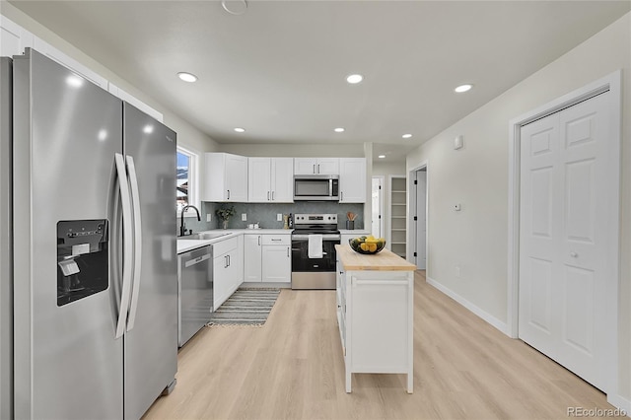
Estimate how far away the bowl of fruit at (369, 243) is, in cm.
217.4
